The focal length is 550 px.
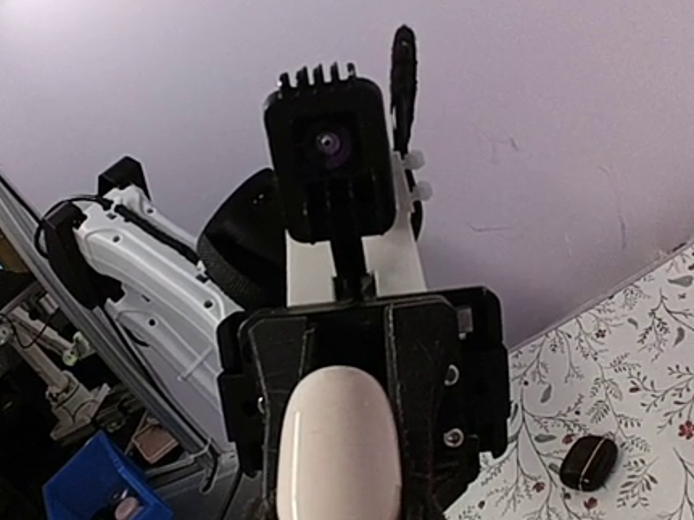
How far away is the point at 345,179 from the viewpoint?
0.16m

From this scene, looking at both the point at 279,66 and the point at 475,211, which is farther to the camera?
the point at 475,211

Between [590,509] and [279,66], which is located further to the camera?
[279,66]

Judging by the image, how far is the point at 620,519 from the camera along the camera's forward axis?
370 mm

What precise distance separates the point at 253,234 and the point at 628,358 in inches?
17.09

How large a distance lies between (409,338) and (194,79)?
1.713 feet

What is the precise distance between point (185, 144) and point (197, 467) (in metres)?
0.49

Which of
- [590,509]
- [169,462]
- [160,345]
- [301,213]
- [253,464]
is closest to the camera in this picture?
[301,213]

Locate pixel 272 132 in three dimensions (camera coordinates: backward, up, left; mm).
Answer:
(-156, 37, 22)

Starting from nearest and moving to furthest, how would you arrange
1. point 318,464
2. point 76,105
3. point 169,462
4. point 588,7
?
point 318,464, point 588,7, point 76,105, point 169,462

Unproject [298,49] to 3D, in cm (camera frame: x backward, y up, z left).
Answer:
(-57.1, 23.1, 5.3)

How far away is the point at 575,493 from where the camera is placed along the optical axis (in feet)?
1.37

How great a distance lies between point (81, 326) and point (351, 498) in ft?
2.30

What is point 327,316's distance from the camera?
0.17 metres

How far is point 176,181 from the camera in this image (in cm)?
63.2

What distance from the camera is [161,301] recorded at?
0.37 metres

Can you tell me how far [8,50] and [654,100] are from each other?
31.78 inches

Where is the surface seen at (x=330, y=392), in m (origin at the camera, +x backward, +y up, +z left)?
(-0.101, -0.025, 0.003)

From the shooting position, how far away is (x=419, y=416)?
130 mm

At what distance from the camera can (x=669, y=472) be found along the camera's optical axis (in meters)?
0.38

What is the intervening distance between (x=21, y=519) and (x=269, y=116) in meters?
3.41

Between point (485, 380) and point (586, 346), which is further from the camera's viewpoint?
point (586, 346)

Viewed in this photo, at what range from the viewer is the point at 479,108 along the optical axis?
0.60 m
